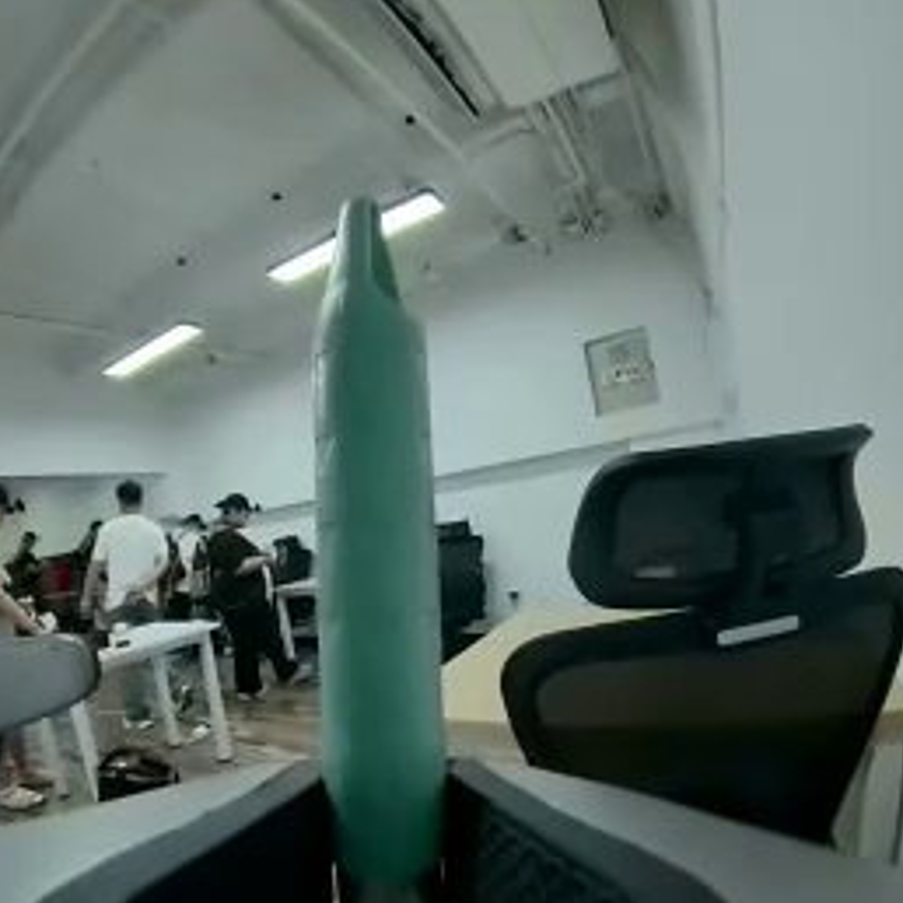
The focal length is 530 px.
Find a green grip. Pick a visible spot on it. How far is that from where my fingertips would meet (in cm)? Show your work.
Where the fingertips would meet: at (362, 752), depth ≈ 10.7 cm
Green grip: at (372, 376), depth ≈ 10.3 cm
Ahead = object depth − fingertip depth = 10.3 − 10.7 = -0.4 cm
Right of the fingertips ≈ 0.3 cm
Down from the fingertips ≈ -7.8 cm
Straight-line distance = √(ahead² + right² + down²) = √((-0.4)² + 0.3² + (-7.8)²) = 7.8 cm
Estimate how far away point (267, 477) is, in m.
5.236
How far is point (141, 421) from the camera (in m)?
5.522
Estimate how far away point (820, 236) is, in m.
0.791
